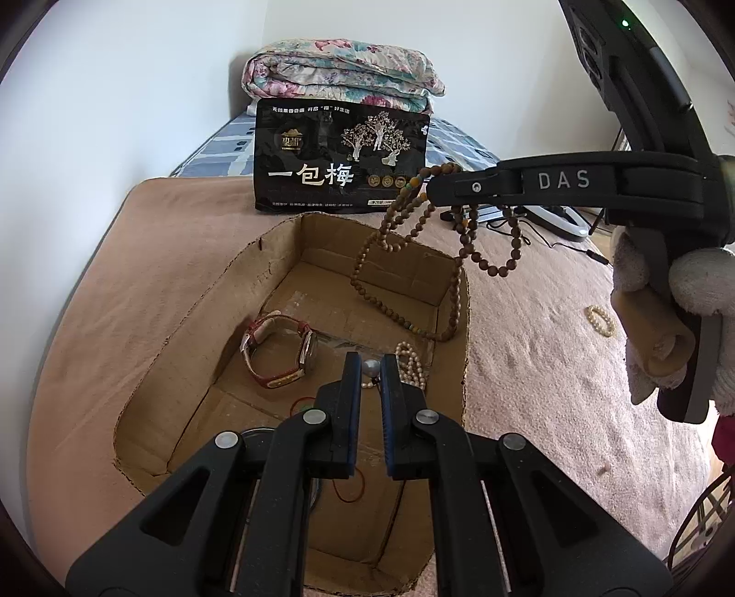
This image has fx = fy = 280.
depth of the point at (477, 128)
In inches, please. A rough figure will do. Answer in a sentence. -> The distance between the lens and the point at (477, 128) is 55 inches.
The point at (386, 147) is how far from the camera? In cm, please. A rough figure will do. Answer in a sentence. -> The point at (386, 147) is at a depth of 35 centimeters.
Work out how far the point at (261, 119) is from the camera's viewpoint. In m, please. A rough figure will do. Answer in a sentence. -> The range from the camera to the point at (261, 119) is 0.27 meters.
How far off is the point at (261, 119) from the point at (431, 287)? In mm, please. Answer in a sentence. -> Taking depth into account, the point at (431, 287) and the point at (261, 119) are 273 millimeters apart.
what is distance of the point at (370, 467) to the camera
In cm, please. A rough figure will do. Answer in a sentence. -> In this image, the depth of the point at (370, 467) is roughly 16 centimeters.
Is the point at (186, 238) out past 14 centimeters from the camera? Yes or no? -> yes
